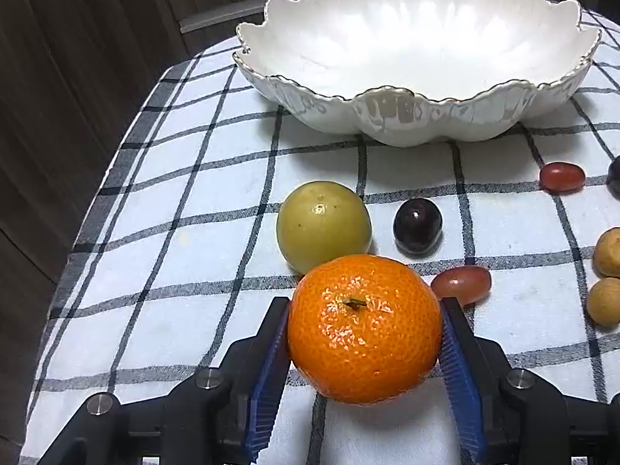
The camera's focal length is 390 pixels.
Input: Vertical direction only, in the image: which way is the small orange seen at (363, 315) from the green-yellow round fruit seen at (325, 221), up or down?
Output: Down.
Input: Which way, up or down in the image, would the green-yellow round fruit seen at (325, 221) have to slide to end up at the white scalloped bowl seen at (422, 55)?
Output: Up.
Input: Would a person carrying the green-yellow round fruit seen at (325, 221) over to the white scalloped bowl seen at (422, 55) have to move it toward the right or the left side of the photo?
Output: Right.
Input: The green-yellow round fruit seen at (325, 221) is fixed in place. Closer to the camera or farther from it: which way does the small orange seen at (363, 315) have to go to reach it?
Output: Farther.
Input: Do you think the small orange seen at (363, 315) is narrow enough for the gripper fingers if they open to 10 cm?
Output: Yes.
